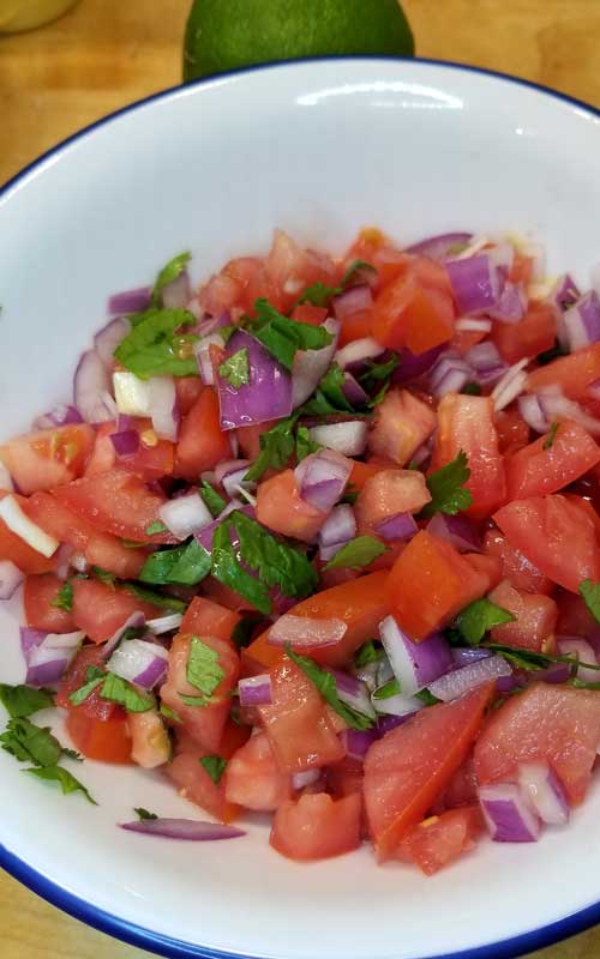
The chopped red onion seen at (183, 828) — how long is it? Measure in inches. Around 1.1 inches.
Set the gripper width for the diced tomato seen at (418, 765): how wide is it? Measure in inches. Around 0.6 inches.
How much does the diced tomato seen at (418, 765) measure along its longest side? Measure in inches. Around 1.5 inches.
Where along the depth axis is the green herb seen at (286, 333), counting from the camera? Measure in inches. Around 13.1 inches.
